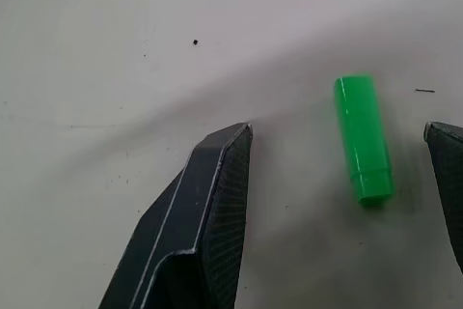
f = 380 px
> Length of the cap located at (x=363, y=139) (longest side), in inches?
Best guess, 1.4 in.
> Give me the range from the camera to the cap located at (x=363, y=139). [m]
I'd say 0.099 m.
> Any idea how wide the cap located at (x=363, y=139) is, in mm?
Probably around 11 mm.
